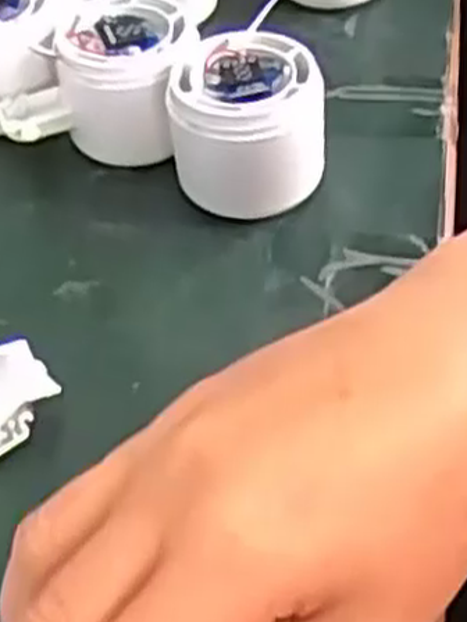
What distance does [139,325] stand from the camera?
14.80 inches

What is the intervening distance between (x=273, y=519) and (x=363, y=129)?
255mm

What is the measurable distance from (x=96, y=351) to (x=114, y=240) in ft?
0.166

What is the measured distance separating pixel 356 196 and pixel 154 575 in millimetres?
221

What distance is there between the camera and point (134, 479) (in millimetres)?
238

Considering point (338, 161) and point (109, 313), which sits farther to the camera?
point (338, 161)

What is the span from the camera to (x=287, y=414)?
0.754ft

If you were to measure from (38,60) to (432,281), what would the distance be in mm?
227

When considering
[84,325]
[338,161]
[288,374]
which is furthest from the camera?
[338,161]

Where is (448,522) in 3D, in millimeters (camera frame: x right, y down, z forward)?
(47, 46, 232)

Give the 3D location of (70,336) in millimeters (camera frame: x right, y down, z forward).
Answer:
(-58, 9, 375)

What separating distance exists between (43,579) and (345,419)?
76mm

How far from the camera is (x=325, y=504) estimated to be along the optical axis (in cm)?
22.2

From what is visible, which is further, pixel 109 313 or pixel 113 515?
pixel 109 313

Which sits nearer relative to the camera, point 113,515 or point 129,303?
point 113,515

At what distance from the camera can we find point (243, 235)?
403mm

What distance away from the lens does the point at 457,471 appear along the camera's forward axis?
23.2 centimetres

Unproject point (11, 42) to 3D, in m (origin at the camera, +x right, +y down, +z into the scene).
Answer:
(-0.089, -0.108, 0.417)

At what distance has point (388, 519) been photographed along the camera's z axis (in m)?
0.226

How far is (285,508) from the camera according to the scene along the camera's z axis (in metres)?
0.220

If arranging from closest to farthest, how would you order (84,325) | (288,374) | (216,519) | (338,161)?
(216,519), (288,374), (84,325), (338,161)

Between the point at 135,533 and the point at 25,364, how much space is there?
12.3 centimetres

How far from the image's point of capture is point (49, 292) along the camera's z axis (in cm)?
38.9
